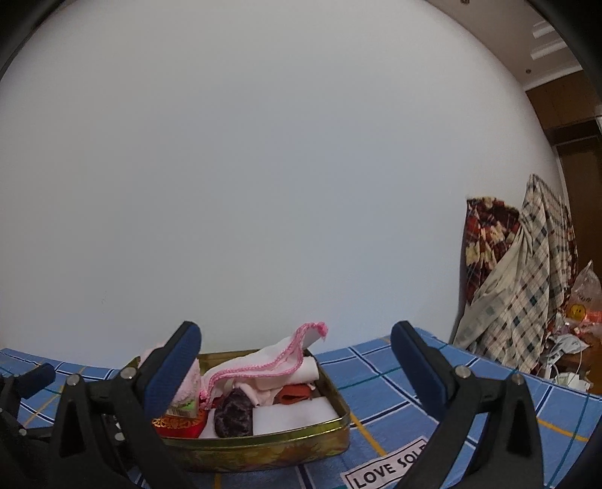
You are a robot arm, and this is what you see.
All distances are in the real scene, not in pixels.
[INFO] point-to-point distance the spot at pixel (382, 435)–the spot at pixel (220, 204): 0.402 m
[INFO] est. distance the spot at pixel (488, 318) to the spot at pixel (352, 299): 0.381 m
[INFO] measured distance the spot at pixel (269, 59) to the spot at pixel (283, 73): 0.052 m
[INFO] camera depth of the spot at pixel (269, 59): 0.354 m
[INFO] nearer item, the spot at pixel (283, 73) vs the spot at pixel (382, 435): the spot at pixel (382, 435)
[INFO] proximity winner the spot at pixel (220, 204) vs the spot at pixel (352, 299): the spot at pixel (220, 204)
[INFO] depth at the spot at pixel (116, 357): 0.320 m
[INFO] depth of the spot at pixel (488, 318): 0.411 m
